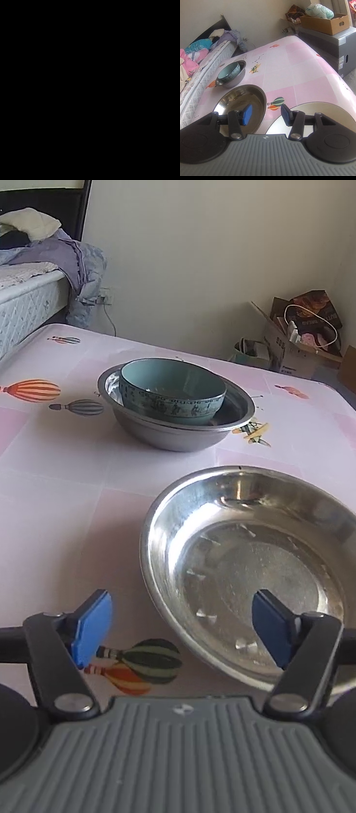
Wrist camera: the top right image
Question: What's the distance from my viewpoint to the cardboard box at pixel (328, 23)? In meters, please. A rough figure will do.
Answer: about 0.49 m

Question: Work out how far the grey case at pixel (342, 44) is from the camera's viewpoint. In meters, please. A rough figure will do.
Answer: about 0.52 m

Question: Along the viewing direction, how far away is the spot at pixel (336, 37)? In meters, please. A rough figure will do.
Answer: about 0.50 m

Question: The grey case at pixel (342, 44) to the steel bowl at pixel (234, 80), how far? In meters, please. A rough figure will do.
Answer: about 0.72 m

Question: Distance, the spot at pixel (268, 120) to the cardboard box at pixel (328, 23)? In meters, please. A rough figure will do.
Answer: about 0.71 m

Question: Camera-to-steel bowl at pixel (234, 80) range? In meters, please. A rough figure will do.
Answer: about 0.38 m

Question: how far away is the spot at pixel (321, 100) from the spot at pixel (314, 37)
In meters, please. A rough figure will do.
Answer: about 0.75 m

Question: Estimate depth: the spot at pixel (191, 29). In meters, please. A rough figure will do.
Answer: about 1.44 m

